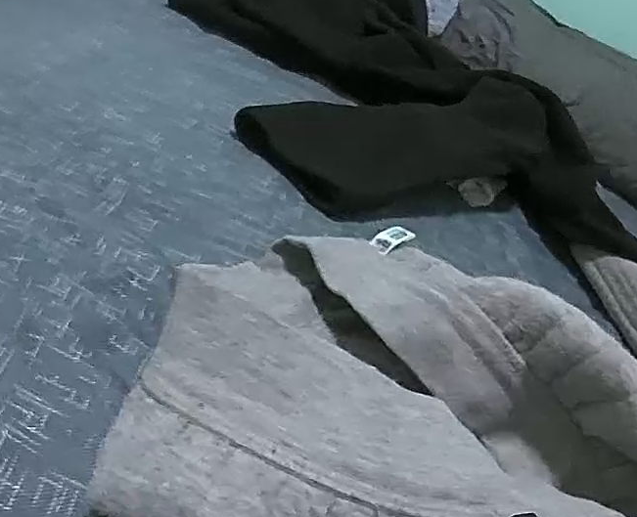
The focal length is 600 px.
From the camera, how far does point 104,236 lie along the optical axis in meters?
0.28

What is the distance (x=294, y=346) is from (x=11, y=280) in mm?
131

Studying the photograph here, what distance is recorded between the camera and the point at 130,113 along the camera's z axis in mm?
392

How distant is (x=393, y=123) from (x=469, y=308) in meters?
0.30

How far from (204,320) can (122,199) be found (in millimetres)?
154

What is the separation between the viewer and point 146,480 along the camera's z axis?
0.487 ft

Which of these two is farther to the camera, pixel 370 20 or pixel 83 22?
pixel 370 20

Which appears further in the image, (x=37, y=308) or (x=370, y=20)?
(x=370, y=20)

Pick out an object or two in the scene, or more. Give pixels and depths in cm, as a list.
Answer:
- fuzzy grey fleece garment [433,449]: 16.6 cm

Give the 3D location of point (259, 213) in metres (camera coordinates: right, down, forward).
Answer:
(-0.035, -0.027, 0.360)

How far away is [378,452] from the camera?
16.2cm

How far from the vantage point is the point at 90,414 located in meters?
0.20

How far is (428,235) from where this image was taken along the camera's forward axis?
451mm

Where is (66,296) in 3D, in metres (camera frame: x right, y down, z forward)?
(-0.105, 0.014, 0.237)

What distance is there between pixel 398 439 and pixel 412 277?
0.238ft

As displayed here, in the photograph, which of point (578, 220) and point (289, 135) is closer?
point (289, 135)

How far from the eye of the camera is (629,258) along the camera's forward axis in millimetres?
534

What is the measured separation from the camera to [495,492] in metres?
0.15
